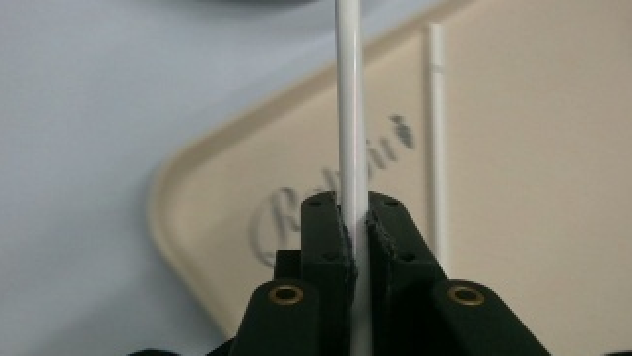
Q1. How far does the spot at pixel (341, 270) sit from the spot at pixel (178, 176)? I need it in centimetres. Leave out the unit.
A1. 12.0

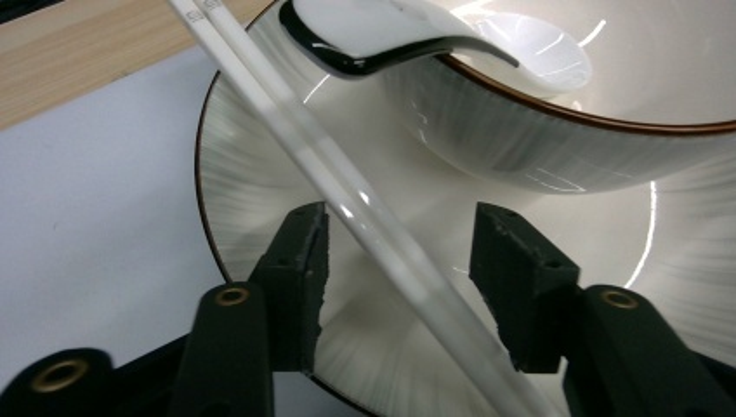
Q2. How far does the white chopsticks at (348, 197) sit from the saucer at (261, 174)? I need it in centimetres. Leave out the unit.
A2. 5.1

